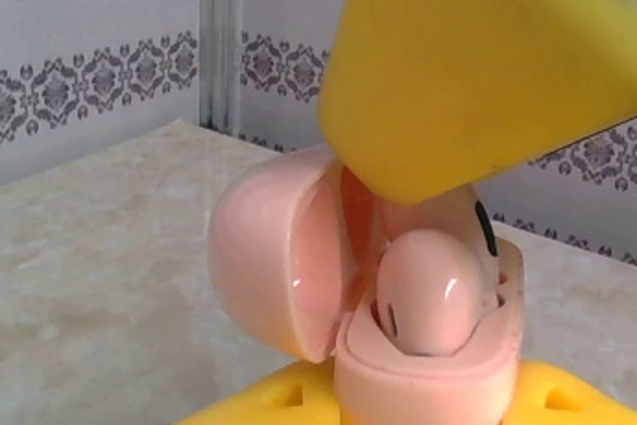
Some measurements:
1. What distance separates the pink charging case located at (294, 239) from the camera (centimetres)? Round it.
It's roughly 8 cm from the lens.
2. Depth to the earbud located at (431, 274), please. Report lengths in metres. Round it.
I'd say 0.08 m.
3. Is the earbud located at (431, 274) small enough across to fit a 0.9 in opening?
Yes
